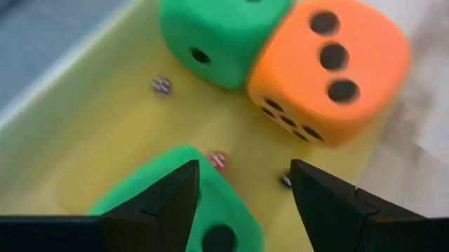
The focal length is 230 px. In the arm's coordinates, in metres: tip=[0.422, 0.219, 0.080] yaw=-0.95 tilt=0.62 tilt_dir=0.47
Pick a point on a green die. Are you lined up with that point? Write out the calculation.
Green die: at (219, 203)
Spot straight below the gripper: (227, 177)
Error right in the image: about -0.012 m
Error up in the image: about -0.017 m
Image right, in the arm's axes = (cos(yaw), sin(yaw)) = (cos(-0.95), sin(-0.95)) = (0.582, -0.813)
Image up, in the arm's axes = (-sin(yaw), cos(yaw)) = (0.813, 0.582)
Move = error right * image right + error up * image up = -0.012 * (0.582, -0.813) + (-0.017) * (0.813, 0.582) = (-0.021, 0.000) m
Goal = tip + move = (0.422, 0.219) + (-0.021, 0.000) = (0.401, 0.219) m
Distance to move = sqrt((-0.021)^2 + 0.000^2) = 0.021 m
Lined up (within 0.02 m)? 0.021 >= 0.02, so no
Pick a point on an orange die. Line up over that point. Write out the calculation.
Orange die: at (330, 66)
Spot straight below the gripper: (227, 177)
Error right in the image: about 0.053 m
Error up in the image: about 0.060 m
Image right, in the arm's axes = (cos(yaw), sin(yaw)) = (cos(-0.95), sin(-0.95)) = (0.582, -0.813)
Image up, in the arm's axes = (-sin(yaw), cos(yaw)) = (0.813, 0.582)
Move = error right * image right + error up * image up = 0.053 * (0.582, -0.813) + 0.060 * (0.813, 0.582) = (0.080, -0.008) m
Goal = tip + move = (0.422, 0.219) + (0.080, -0.008) = (0.502, 0.211) m
Distance to move = sqrt(0.080^2 + (-0.008)^2) = 0.080 m
Lined up to begin with (within 0.02 m)? 0.080 >= 0.02, so no
